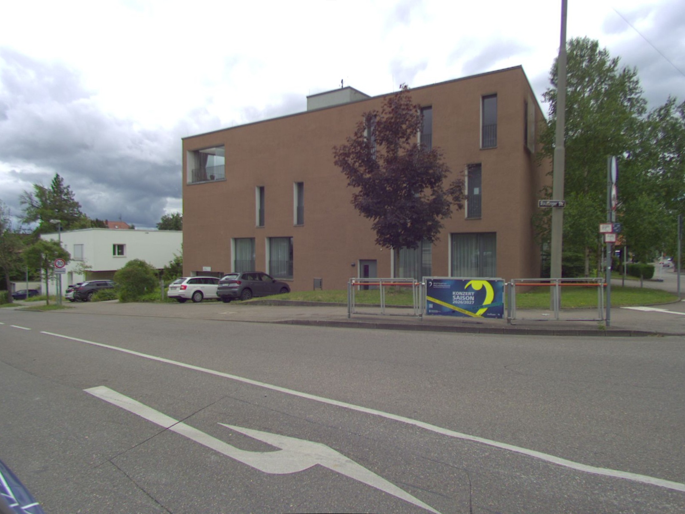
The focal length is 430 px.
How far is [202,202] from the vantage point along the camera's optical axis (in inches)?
1185

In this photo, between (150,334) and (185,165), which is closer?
(150,334)

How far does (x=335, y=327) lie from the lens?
11.4m

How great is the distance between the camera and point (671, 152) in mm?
18499

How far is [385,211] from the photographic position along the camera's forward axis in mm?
16571

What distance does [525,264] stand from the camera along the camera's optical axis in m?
20.8

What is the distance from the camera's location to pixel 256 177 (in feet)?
90.1

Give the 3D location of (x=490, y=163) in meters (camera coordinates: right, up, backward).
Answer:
(6.87, 4.23, -19.96)

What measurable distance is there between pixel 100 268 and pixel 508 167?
4499 centimetres

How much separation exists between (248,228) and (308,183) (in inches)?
213

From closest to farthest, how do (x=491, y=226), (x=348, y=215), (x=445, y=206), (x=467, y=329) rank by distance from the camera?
1. (x=467, y=329)
2. (x=445, y=206)
3. (x=491, y=226)
4. (x=348, y=215)

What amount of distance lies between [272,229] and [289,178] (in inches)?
129

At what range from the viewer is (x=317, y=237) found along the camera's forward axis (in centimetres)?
2506

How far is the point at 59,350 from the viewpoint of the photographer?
8.82 meters

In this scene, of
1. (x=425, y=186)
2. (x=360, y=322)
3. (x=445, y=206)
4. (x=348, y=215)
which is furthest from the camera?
(x=348, y=215)

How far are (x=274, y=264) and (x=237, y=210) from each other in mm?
4463

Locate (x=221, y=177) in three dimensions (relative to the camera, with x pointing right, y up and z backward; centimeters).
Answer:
(-847, 538, -2964)

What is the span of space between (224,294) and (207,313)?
154 inches

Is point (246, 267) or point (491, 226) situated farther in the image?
point (246, 267)

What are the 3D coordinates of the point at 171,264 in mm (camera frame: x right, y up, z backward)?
(-21645, -929, -53642)

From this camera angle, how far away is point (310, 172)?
82.8 feet

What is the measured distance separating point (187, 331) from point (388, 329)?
5.41 meters

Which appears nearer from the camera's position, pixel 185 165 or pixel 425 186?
pixel 425 186
